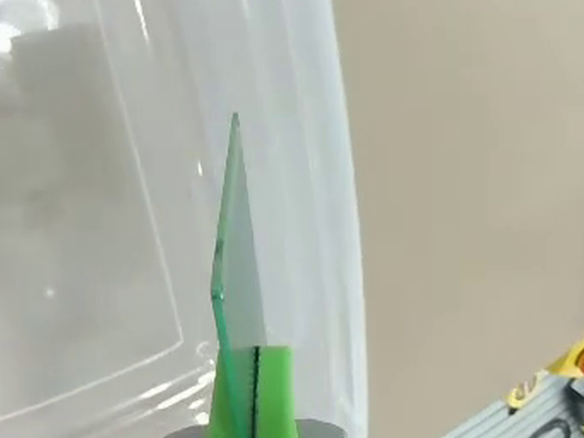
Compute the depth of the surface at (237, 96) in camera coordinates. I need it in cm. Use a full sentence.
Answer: In camera coordinates, the surface at (237, 96) has a depth of 29.0 cm.
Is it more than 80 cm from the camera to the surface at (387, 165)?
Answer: no
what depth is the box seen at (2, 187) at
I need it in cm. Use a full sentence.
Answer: The box seen at (2, 187) is at a depth of 24.8 cm.
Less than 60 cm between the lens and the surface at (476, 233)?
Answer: yes
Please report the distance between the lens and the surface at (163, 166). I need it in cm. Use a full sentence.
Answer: The surface at (163, 166) appears at a camera distance of 28.3 cm.
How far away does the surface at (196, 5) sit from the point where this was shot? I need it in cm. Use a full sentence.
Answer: In camera coordinates, the surface at (196, 5) has a depth of 26.2 cm.
